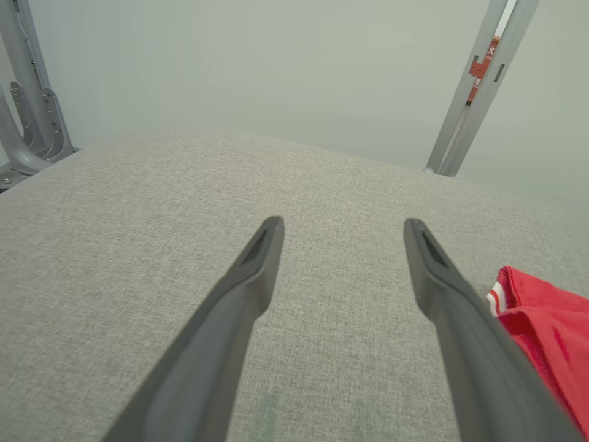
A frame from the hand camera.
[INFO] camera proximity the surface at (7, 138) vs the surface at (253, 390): surface at (253, 390)
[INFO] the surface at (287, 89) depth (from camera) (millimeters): 677
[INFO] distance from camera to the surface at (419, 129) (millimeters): 655
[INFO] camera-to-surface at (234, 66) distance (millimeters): 675
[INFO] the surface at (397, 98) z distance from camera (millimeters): 628
